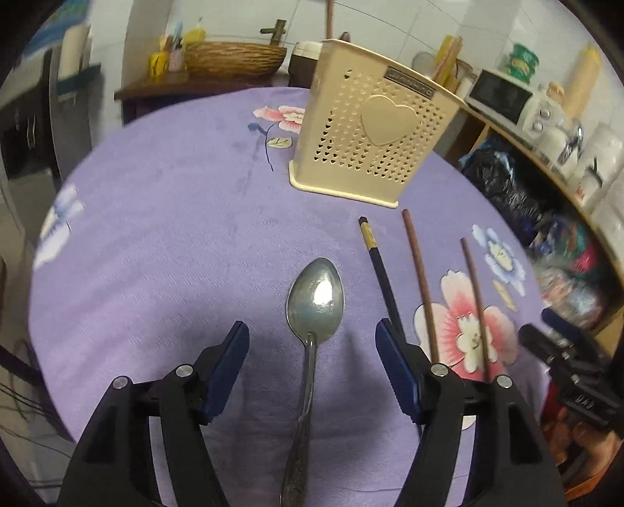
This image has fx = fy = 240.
The distance between the lens and the spoon at pixel 314,300 is 14.5 cm.
The nearer to the camera, of the spot at pixel 142,257 and the spot at pixel 274,240, is the spot at pixel 142,257.
The front-to-back separation from the spot at pixel 338,433 back to the purple cloth at pixel 175,234 is 5.1 cm.
The image puts the spot at pixel 305,258 at a depth of 18.1 cm.
From where the picture was taken, the spot at pixel 421,384 is about 6.9 cm away.
When the spot at pixel 161,153 and the spot at pixel 150,181 are compared by camera distance, the farther is the spot at pixel 161,153.
The segment joining the spoon at pixel 314,300 and the purple cloth at pixel 175,234 has a length of 11.4 cm.
